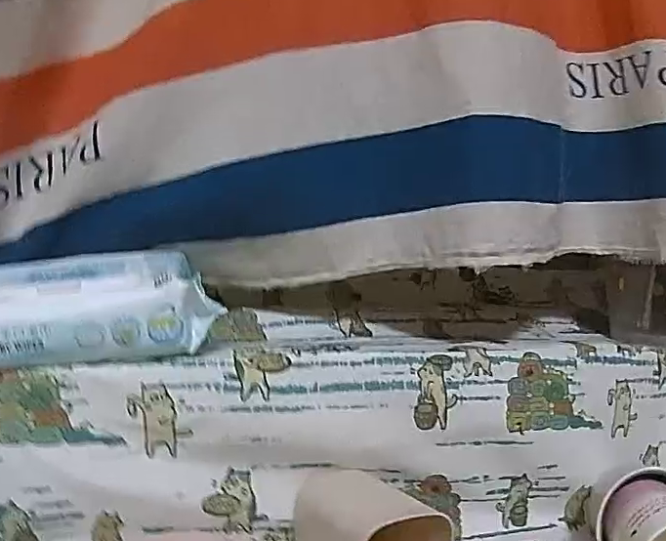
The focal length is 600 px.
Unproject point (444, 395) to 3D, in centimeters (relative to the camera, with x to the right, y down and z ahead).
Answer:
(8.4, 8.9, 43.4)

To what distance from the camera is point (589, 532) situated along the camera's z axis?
44.9cm

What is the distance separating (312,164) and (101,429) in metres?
0.251

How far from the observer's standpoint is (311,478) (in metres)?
0.409

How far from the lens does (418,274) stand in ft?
2.019

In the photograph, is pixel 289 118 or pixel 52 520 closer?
pixel 52 520

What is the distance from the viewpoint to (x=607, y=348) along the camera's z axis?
49.8 cm

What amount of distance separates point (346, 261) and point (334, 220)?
3.4 centimetres

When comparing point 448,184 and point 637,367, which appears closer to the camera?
point 448,184

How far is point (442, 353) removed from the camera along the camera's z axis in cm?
44.9

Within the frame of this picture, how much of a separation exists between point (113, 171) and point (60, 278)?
10.5 centimetres

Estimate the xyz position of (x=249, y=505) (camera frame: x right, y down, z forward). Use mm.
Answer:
(-57, 165, 397)

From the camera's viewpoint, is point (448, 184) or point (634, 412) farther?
point (634, 412)

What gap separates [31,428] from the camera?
0.349 metres

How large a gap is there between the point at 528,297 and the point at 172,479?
441 mm

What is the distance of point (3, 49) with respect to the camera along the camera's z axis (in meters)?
0.394

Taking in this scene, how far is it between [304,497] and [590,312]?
397 millimetres

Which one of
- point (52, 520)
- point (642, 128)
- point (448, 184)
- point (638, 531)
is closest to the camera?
point (638, 531)

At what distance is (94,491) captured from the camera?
0.359m

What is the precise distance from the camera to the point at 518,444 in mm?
453

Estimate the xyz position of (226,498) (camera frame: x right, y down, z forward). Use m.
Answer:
(-0.072, 0.157, 0.389)

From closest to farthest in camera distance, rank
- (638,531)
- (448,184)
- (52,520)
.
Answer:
(638,531)
(52,520)
(448,184)

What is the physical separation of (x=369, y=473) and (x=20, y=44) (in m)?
0.427
